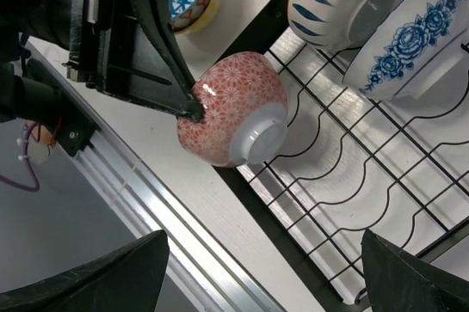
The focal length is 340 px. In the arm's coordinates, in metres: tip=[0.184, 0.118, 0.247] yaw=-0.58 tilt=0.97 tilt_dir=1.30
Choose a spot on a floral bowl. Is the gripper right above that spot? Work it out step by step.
Floral bowl: at (412, 50)
Going straight down, the gripper lands at: (358, 219)
Offset right in the picture ≈ 0.059 m
Offset up in the picture ≈ 0.129 m
Picture right, in the arm's axes = (cos(yaw), sin(yaw)) = (cos(-0.58), sin(-0.58)) = (0.836, -0.548)
Picture up, in the arm's axes = (-sin(yaw), cos(yaw)) = (0.548, 0.836)
Move = offset right × picture right + offset up × picture up = 0.059 × (0.836, -0.548) + 0.129 × (0.548, 0.836) = (0.120, 0.076) m
Goal = tip + move = (0.184, 0.118) + (0.120, 0.076) = (0.304, 0.194) m
Length of the move = √(0.120² + 0.076²) = 0.142 m
Lined up (within 0.02 m)? 0.142 ≥ 0.02, so no
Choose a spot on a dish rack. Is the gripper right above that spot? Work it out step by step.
Dish rack: at (412, 170)
Going straight down, the gripper lands at: (358, 219)
Offset right in the picture ≈ 0.054 m
Offset up in the picture ≈ 0.049 m
Picture right, in the arm's axes = (cos(yaw), sin(yaw)) = (cos(-0.58), sin(-0.58)) = (0.836, -0.548)
Picture up, in the arm's axes = (-sin(yaw), cos(yaw)) = (0.548, 0.836)
Move = offset right × picture right + offset up × picture up = 0.054 × (0.836, -0.548) + 0.049 × (0.548, 0.836) = (0.072, 0.011) m
Goal = tip + move = (0.184, 0.118) + (0.072, 0.011) = (0.256, 0.129) m
Length of the move = √(0.072² + 0.011²) = 0.073 m
Lined up (within 0.02 m)? 0.073 ≥ 0.02, so no
